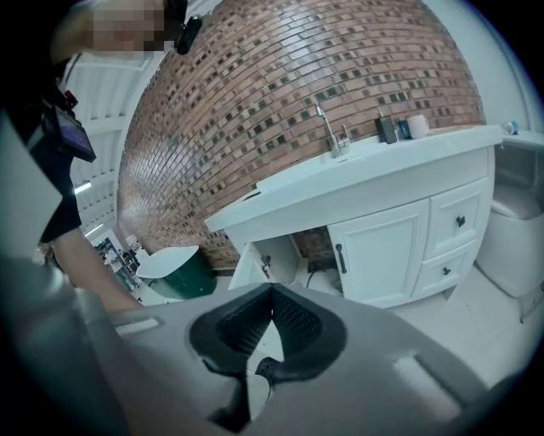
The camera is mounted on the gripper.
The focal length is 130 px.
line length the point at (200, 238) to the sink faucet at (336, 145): 152.8 cm.
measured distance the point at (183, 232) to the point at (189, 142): 107.8 cm.
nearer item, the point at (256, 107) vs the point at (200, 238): The point at (256, 107).
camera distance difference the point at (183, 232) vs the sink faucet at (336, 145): 89.4 cm.
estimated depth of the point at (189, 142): 84.1 cm.
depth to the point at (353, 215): 29.4 cm.
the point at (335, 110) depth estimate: 51.4 cm.
